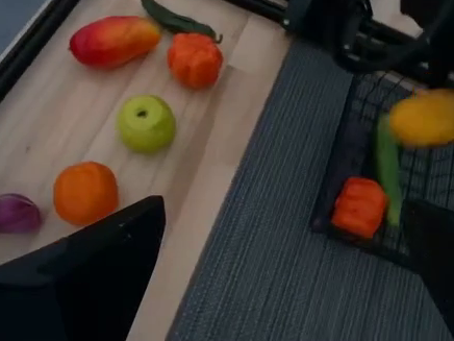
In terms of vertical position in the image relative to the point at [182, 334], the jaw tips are further up.
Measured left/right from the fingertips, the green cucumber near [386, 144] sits 17.5 centimetres right.
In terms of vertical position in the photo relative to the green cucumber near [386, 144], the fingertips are further down.
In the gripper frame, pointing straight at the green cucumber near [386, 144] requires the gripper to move down.
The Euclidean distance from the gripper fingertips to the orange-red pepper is 33.1 centimetres.
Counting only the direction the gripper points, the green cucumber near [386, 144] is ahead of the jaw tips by 37.1 centimetres.
